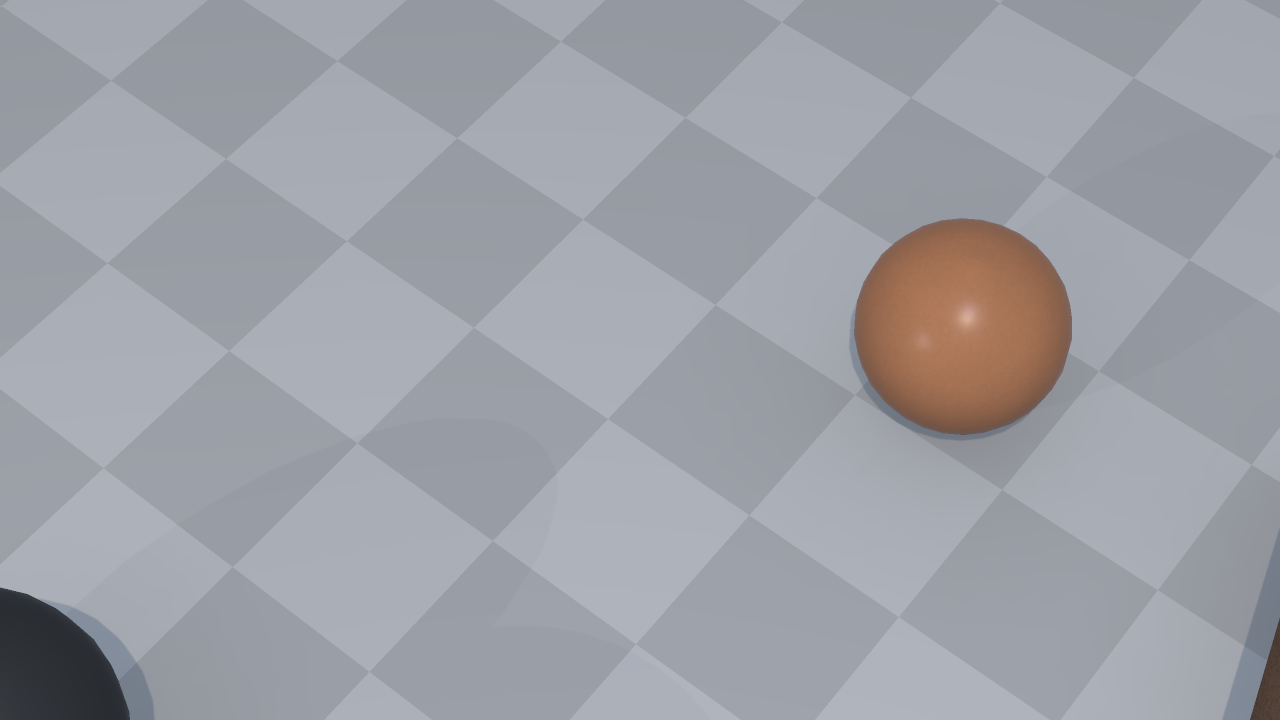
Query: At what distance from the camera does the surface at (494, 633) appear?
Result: 0.433 m
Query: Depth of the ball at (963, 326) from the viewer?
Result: 0.425 m
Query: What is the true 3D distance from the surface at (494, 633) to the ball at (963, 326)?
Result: 0.107 m
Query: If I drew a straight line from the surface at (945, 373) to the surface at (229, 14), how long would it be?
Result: 0.197 m
